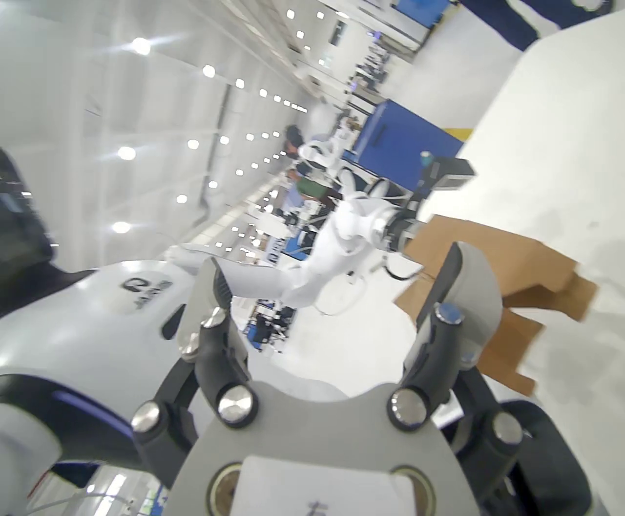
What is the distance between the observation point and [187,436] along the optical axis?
0.223 ft

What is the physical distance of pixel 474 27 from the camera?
113.13 inches

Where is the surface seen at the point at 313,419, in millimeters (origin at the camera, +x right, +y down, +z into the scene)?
(-1, 41, 55)

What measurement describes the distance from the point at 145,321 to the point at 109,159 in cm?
520.2

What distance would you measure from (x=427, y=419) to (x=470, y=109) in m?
2.83

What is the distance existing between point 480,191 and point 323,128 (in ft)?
21.55

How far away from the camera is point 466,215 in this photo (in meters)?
0.57

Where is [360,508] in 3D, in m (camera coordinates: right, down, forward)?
(0.008, 0.049, 0.041)

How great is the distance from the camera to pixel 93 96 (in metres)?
3.26

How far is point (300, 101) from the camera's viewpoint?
6666 mm

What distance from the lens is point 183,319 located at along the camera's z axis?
0.293 feet

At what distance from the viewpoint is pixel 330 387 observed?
439mm

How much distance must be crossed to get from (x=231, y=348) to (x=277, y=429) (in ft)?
0.11

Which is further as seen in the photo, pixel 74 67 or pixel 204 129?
pixel 204 129

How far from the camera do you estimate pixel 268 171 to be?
7456 millimetres

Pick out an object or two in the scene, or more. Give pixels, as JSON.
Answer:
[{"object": "carton", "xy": [494, 259]}]

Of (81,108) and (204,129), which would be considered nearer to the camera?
(81,108)

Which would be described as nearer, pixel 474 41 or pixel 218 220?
pixel 474 41
